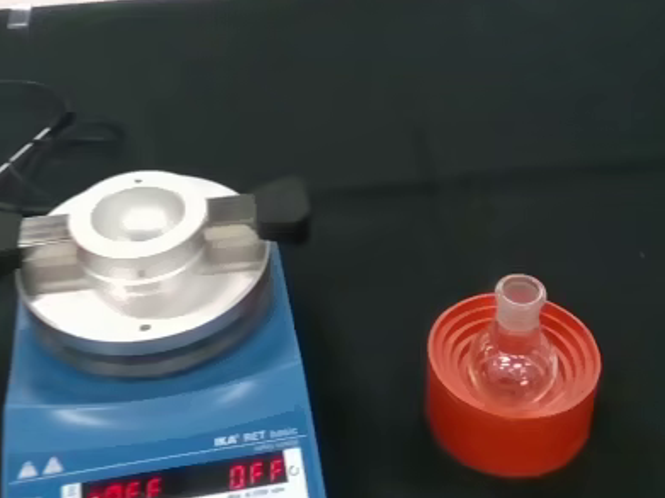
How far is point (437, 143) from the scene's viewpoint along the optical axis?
2.697 ft

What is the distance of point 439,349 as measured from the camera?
595mm

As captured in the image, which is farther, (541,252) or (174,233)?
(541,252)

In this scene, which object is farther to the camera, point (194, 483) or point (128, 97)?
point (128, 97)

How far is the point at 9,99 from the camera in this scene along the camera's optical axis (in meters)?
0.88

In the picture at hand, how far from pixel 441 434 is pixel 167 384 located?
0.16 meters

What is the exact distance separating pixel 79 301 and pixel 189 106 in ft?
1.12

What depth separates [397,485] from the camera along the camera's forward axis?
579 mm

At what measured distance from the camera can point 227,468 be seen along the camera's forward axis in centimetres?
52.8

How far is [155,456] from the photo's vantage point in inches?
20.88

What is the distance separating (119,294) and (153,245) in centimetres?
3.4

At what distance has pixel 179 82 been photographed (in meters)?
0.90

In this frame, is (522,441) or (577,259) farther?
(577,259)

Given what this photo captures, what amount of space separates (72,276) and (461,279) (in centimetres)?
26.5

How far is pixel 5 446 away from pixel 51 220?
0.13m

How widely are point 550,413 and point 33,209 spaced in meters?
0.41

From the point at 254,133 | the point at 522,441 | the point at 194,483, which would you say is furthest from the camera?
the point at 254,133

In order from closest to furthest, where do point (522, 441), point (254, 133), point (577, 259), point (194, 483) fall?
point (194, 483), point (522, 441), point (577, 259), point (254, 133)

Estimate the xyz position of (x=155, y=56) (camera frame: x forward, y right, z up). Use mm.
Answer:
(929, -160, 174)

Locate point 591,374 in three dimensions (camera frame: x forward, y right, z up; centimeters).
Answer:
(57.4, 14.0, -6.8)

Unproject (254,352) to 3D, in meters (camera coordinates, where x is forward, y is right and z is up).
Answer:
(0.572, -0.043, -0.057)

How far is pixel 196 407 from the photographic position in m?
0.55

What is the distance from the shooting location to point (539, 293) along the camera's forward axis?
546 mm
